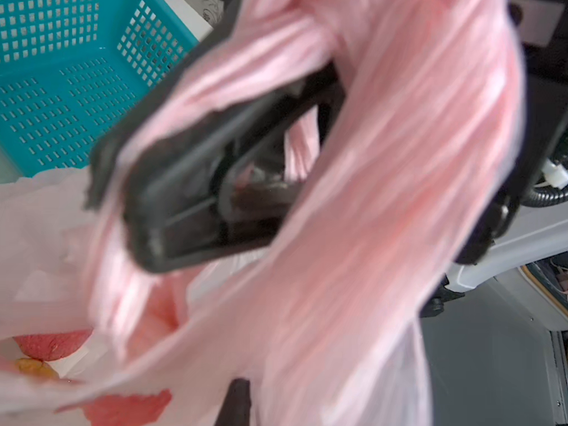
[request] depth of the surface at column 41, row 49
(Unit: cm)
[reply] 42.4 cm
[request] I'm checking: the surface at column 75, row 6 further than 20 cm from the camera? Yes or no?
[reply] yes
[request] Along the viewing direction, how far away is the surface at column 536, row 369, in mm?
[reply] 803 mm
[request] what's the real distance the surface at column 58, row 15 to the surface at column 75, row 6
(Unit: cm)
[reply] 2.4 cm
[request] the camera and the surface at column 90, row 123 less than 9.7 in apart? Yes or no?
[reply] no
